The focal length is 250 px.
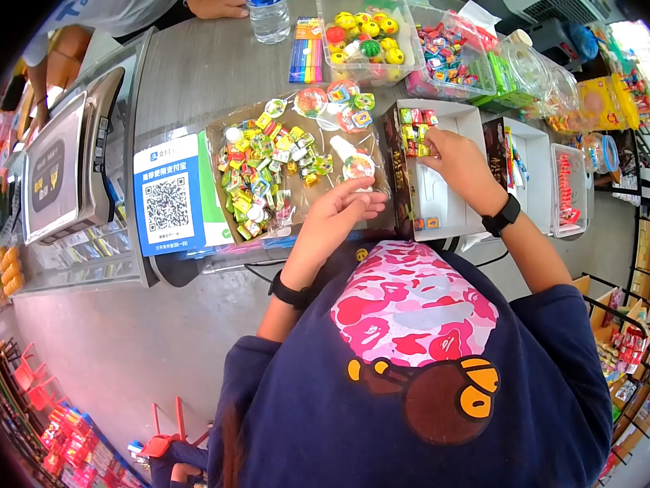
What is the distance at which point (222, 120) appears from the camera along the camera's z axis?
32.3 centimetres

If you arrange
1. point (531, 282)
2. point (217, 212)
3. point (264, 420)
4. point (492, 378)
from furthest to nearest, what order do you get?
point (217, 212), point (531, 282), point (264, 420), point (492, 378)

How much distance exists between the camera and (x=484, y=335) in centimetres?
16.2

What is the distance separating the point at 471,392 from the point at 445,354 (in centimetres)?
3.9

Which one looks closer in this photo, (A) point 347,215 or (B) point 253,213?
(A) point 347,215

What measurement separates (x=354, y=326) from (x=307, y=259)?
10.9cm

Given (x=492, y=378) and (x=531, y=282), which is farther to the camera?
(x=531, y=282)

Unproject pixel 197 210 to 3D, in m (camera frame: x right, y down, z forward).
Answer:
(-0.216, -0.059, 0.384)

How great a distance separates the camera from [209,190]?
1.249ft

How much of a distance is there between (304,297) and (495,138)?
0.42m

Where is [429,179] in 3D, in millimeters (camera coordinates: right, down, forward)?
(179, -115, 399)

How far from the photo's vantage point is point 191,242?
396mm

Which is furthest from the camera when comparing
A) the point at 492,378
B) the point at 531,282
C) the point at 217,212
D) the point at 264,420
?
the point at 217,212

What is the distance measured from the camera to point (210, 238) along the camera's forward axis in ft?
1.30

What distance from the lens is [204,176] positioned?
1.232 ft

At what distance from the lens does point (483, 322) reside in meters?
0.17

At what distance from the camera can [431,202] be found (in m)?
0.41

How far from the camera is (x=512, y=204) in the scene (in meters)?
0.26

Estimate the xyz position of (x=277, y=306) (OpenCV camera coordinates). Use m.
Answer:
(-0.062, 0.079, 0.310)

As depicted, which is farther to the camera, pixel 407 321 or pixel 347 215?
pixel 347 215

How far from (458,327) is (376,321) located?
2.82 inches

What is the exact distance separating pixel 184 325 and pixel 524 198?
1.65m

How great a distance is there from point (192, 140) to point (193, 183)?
77 millimetres
